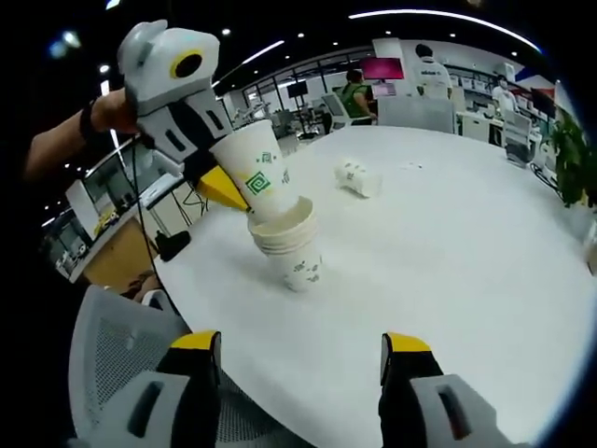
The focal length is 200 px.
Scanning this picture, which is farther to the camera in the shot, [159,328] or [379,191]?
[379,191]

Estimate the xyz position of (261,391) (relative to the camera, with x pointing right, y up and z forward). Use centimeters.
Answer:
(-4.2, -16.4, 16.2)

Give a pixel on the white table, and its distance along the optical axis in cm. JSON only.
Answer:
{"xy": [448, 242], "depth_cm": 24.3}

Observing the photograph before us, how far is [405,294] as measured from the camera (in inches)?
8.21

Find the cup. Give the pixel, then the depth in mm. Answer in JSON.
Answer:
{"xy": [259, 178], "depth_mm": 154}

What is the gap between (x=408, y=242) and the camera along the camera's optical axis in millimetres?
268

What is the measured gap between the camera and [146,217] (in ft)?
5.373

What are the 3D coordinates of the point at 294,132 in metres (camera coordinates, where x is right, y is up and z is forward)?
(-0.155, 2.845, 4.608)

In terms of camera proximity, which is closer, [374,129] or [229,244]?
[229,244]

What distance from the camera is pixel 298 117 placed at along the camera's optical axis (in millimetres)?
4163

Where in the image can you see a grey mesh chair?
[121, 358]

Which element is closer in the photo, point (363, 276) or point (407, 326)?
point (407, 326)

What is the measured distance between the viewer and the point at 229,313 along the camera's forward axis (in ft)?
0.835

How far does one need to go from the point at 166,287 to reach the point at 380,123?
1.213 meters

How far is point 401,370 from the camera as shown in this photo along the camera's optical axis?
0.216 feet

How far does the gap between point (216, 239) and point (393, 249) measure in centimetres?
35.7

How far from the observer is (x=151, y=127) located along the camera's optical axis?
0.344ft

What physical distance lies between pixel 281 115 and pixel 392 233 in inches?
206.57

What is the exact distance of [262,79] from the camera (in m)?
4.147

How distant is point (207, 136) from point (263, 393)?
0.259 meters
